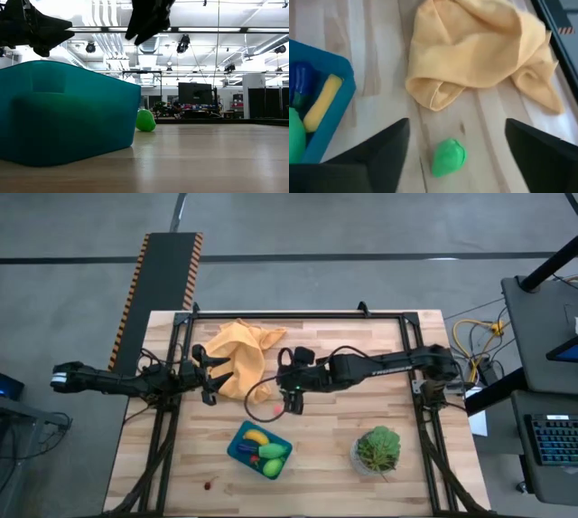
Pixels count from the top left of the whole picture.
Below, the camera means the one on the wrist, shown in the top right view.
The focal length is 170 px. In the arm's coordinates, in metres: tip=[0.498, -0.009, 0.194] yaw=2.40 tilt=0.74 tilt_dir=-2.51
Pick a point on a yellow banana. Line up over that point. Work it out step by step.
Yellow banana: pixel (323, 102)
Spot straight below the gripper: (430, 148)
Gap right in the picture ≈ -0.162 m
Gap up in the picture ≈ 0.058 m
Picture right, in the arm's axes = (cos(yaw), sin(yaw)) = (cos(2.40), sin(2.40)) = (-0.737, 0.675)
Picture up, in the arm's axes = (-sin(yaw), cos(yaw)) = (-0.675, -0.737)
Move = gap right * picture right + gap up * picture up = -0.162 * (-0.737, 0.675) + 0.058 * (-0.675, -0.737) = (0.080, -0.152) m
Goal = tip + move = (0.498, -0.009) + (0.080, -0.152) = (0.578, -0.161) m
Distance to move = sqrt(0.080^2 + (-0.152)^2) = 0.172 m
Lined up before the move (within 0.02 m)? 0.172 >= 0.02, so no
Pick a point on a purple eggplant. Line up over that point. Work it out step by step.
Purple eggplant: pixel (299, 80)
Spot straight below the gripper: (430, 148)
Gap right in the picture ≈ -0.197 m
Gap up in the picture ≈ 0.086 m
Picture right, in the arm's axes = (cos(yaw), sin(yaw)) = (cos(2.40), sin(2.40)) = (-0.737, 0.675)
Picture up, in the arm's axes = (-sin(yaw), cos(yaw)) = (-0.675, -0.737)
Move = gap right * picture right + gap up * picture up = -0.197 * (-0.737, 0.675) + 0.086 * (-0.675, -0.737) = (0.087, -0.196) m
Goal = tip + move = (0.498, -0.009) + (0.087, -0.196) = (0.585, -0.205) m
Distance to move = sqrt(0.087^2 + (-0.196)^2) = 0.214 m
Lined up before the move (within 0.02 m)? 0.214 >= 0.02, so no
